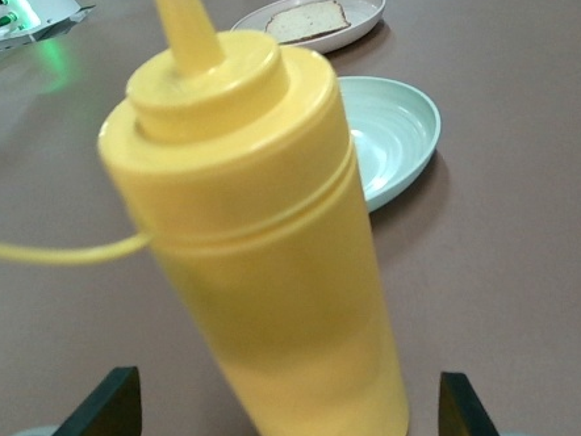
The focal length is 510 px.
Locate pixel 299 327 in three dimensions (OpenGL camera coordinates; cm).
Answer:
(0.3, -2.9, -13.8)

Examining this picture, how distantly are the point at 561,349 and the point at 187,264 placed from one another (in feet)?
0.603

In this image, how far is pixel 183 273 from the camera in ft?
0.420

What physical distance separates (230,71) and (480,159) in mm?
279

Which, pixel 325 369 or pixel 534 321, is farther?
pixel 534 321

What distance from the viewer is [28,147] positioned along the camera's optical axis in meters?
0.570

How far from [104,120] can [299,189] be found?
519 millimetres

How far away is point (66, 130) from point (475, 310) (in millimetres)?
497

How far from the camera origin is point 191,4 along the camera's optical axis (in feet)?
0.362

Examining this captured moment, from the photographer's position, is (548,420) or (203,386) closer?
(548,420)

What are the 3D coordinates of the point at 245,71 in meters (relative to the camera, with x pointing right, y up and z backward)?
(-0.010, 0.032, -0.111)

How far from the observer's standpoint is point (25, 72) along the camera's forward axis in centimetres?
81.3

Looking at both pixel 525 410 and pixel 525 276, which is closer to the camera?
pixel 525 410

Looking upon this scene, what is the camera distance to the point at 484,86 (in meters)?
0.427

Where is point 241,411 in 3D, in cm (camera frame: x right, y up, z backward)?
(-2.3, -9.2, -24.6)

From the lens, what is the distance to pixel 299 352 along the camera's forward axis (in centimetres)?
14.4

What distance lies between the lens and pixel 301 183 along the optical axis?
0.376 ft

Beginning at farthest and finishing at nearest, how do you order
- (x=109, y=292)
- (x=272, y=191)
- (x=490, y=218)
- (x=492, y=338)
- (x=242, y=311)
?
(x=109, y=292) → (x=490, y=218) → (x=492, y=338) → (x=242, y=311) → (x=272, y=191)

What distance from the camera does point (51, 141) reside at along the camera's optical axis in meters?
0.568

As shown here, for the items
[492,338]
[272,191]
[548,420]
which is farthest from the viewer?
[492,338]

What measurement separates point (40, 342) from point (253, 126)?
275mm

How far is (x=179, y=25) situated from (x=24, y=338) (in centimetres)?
28.4

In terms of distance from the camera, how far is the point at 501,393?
216 mm
